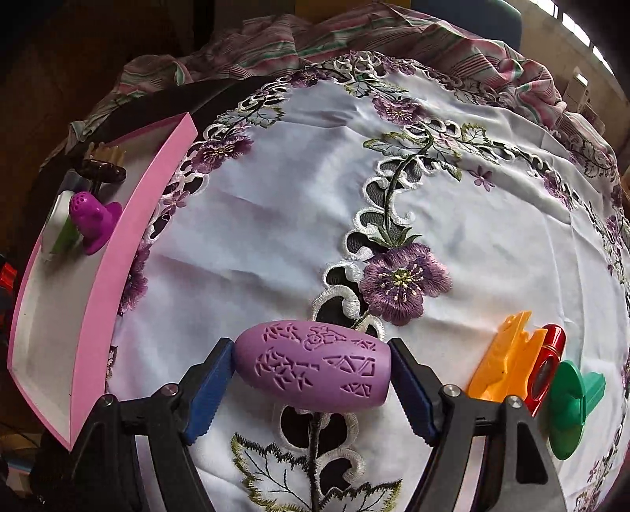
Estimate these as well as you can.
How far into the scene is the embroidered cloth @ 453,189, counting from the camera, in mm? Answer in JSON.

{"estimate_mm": 165}

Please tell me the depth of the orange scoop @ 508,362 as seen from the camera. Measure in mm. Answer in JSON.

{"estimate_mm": 87}

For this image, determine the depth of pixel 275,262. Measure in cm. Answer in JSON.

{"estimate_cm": 14.1}

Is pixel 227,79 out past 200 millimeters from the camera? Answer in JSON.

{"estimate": true}

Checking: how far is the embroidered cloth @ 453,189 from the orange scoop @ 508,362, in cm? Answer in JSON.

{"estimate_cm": 14.1}

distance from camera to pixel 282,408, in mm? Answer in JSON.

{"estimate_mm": 107}

